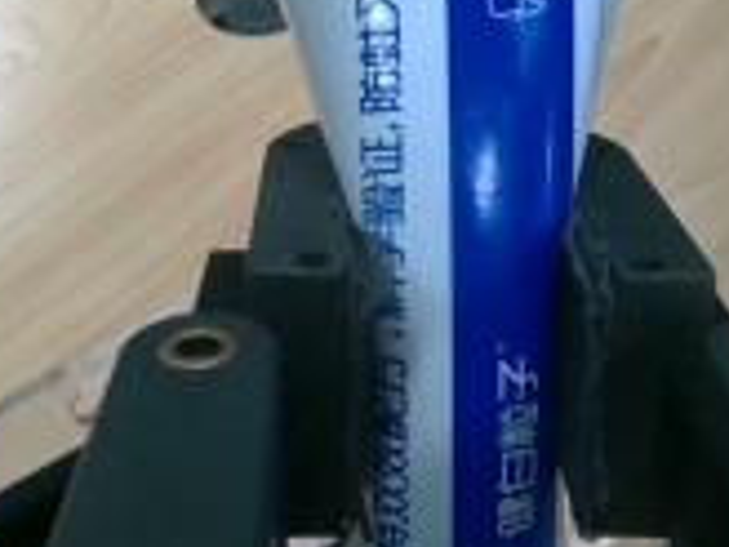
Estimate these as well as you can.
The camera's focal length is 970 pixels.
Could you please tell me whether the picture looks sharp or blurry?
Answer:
The picture looks rather soft and blurry.
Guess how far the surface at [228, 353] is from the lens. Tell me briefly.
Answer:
Somewhere near 75 mm.
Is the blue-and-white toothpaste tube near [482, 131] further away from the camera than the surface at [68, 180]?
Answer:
No
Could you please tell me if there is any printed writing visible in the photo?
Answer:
Yes, there is printed writing visible in the photo.
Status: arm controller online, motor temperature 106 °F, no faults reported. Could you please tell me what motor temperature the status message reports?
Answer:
The status message reports a motor temperature of 106 °F.
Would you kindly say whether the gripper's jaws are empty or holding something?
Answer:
The gripper's jaws have an item between them.
